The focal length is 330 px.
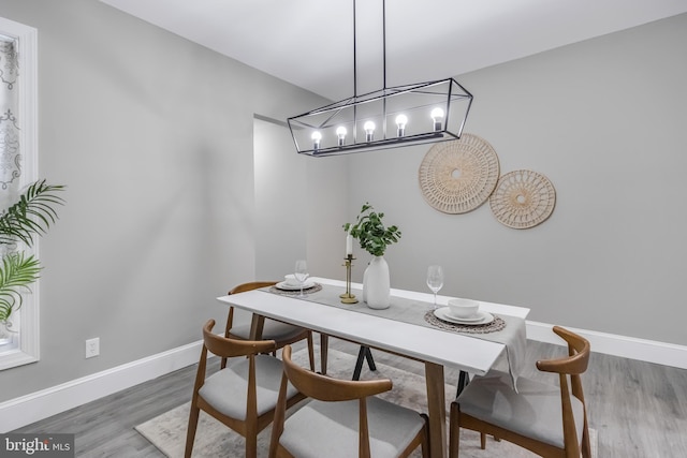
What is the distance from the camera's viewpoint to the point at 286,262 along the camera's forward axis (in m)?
4.47

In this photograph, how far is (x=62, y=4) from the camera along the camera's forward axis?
2051 mm

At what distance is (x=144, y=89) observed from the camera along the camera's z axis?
244 centimetres

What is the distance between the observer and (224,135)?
2.98 m

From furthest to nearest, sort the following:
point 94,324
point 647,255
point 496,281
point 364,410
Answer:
point 496,281, point 647,255, point 94,324, point 364,410

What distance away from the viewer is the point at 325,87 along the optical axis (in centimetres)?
374

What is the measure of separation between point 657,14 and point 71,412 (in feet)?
16.0

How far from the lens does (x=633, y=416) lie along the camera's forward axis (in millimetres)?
1967

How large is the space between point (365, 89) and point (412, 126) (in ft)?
2.21

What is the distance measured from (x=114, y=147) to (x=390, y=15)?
7.12ft

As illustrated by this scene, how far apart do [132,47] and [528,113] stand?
332 centimetres

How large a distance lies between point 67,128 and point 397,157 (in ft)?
9.82

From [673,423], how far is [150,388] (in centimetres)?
327

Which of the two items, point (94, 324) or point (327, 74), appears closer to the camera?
point (94, 324)

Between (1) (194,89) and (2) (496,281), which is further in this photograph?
(2) (496,281)

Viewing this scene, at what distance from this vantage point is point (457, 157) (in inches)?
136

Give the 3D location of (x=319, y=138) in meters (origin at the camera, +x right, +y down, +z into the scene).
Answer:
(-0.17, -0.63, 2.34)

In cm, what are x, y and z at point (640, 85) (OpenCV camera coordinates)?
(237, -115, 266)

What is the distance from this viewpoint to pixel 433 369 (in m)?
1.31

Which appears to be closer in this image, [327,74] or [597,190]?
[597,190]

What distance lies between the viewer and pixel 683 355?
2533 mm

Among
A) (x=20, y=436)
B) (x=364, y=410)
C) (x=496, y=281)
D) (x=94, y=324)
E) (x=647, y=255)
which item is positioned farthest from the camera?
(x=496, y=281)

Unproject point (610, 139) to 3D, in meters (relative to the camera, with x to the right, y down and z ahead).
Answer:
(2.22, -0.74, 2.77)
